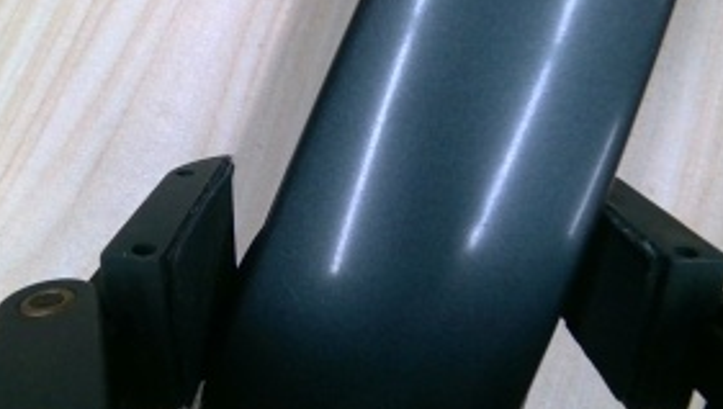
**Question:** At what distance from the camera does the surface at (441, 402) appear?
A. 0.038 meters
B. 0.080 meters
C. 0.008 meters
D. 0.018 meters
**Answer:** B

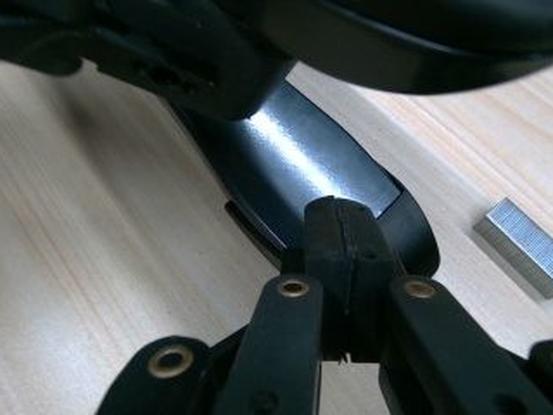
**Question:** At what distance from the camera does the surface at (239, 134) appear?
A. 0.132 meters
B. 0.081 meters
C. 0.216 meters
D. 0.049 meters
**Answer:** A

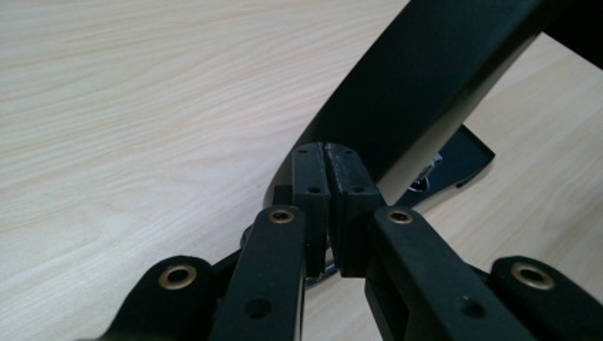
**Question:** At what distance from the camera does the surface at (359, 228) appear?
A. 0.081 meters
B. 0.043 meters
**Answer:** A

